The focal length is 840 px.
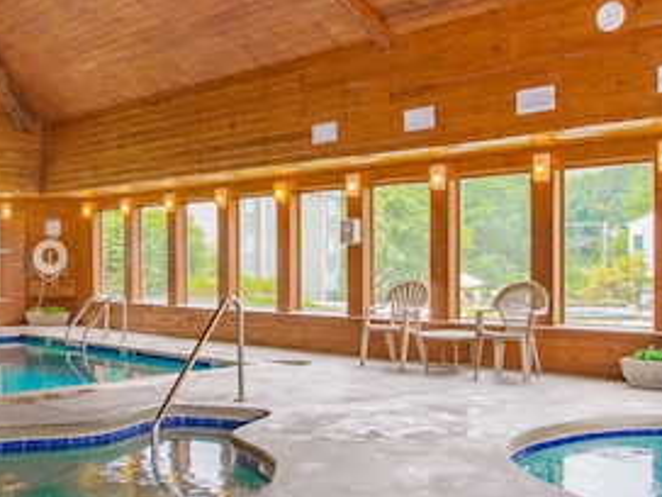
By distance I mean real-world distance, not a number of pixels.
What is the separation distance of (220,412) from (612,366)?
392 centimetres

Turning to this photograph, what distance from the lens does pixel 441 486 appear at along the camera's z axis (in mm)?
4244

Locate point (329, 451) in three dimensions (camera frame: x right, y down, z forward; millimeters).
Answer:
(-12, 1169, 4939)

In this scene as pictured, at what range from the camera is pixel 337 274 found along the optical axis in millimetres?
10678

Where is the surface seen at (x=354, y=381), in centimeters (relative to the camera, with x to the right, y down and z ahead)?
(20, 121, 780)

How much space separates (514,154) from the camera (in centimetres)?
880

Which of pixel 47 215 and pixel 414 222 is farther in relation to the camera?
pixel 47 215

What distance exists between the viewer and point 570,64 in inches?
292

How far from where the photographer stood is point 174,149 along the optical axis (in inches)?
451

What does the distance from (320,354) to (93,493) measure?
18.4 feet

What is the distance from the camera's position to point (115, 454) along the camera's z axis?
554 cm

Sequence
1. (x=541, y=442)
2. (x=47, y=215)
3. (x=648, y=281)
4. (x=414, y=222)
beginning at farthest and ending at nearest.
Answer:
(x=47, y=215) → (x=414, y=222) → (x=648, y=281) → (x=541, y=442)

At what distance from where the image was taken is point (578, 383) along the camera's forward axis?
7.70 meters

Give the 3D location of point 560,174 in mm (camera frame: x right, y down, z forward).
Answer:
(2317, -759, 8529)

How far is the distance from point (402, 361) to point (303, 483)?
15.0ft

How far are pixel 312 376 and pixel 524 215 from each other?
2.81 meters

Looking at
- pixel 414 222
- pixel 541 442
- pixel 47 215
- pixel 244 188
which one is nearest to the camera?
pixel 541 442

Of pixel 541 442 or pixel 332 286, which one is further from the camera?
pixel 332 286

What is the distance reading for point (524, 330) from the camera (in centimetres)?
806

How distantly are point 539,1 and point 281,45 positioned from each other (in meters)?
3.22

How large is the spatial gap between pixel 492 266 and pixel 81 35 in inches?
242

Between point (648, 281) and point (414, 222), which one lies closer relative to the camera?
point (648, 281)

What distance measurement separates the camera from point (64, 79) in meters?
12.2
